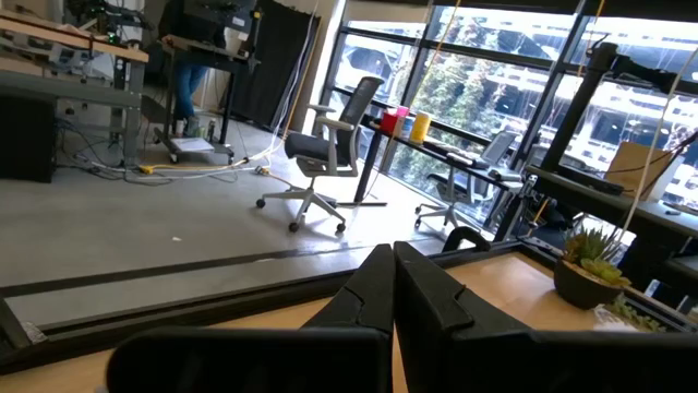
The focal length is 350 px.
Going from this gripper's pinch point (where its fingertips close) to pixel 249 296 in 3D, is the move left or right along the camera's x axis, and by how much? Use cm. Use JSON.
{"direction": "left", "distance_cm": 10.7}

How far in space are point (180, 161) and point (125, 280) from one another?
162.0 cm

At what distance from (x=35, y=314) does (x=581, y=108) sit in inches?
74.27

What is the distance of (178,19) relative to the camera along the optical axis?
2662 mm

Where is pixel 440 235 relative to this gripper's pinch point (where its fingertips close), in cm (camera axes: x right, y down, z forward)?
(75.8, 28.7, 298.1)

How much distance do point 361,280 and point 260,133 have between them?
4.499m

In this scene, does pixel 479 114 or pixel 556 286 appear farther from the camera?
pixel 479 114

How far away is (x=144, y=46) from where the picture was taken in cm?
286.7

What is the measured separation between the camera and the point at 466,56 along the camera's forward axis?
3.565m

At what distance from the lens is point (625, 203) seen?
0.879 metres

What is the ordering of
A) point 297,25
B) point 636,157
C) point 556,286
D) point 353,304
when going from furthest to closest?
point 297,25, point 636,157, point 556,286, point 353,304

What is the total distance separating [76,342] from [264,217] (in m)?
2.173

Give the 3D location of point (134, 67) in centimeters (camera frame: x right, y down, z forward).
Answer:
(-142.4, -87.0, 228.5)

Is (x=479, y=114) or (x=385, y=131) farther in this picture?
(x=479, y=114)

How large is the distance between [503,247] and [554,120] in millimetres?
2881

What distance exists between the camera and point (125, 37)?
266.8 centimetres

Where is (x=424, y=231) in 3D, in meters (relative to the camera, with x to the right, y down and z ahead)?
(0.623, 0.273, 3.037)

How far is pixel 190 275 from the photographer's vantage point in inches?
63.20

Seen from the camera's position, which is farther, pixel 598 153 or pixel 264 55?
pixel 264 55

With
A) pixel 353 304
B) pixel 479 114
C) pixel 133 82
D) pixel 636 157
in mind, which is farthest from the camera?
pixel 479 114

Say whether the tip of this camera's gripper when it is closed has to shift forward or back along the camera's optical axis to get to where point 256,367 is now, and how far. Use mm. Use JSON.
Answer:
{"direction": "back", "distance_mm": 74}

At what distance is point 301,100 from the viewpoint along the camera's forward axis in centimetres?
457.9

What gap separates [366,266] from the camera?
8.6 cm

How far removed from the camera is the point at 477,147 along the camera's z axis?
3444 millimetres

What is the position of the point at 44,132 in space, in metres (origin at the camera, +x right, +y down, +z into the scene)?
(-1.710, -0.375, 1.936)

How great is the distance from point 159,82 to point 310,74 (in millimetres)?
1863

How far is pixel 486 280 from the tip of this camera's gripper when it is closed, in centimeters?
52.0
